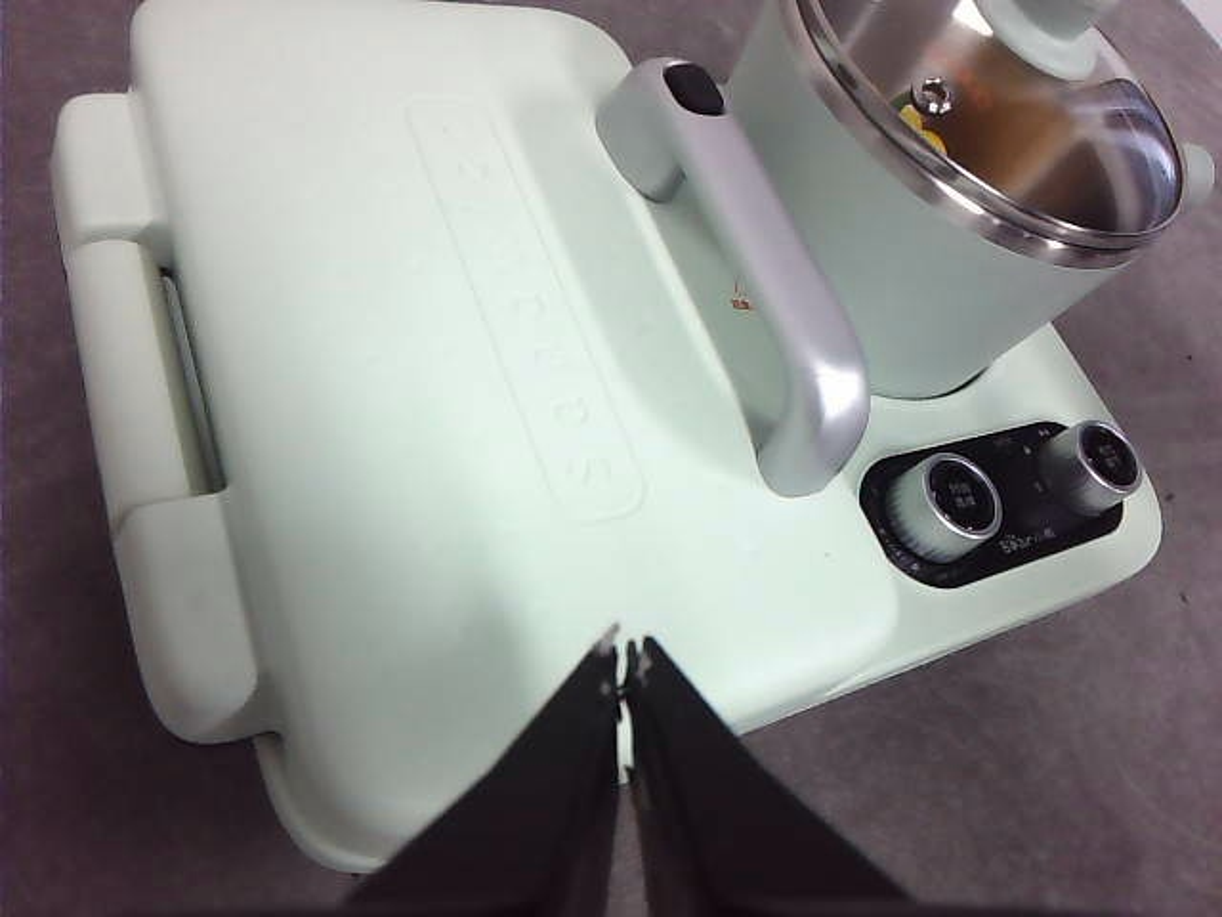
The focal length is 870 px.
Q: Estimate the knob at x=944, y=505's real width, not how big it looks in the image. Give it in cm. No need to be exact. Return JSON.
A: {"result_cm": 4}
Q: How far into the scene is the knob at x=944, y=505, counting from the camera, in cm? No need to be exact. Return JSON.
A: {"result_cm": 29}
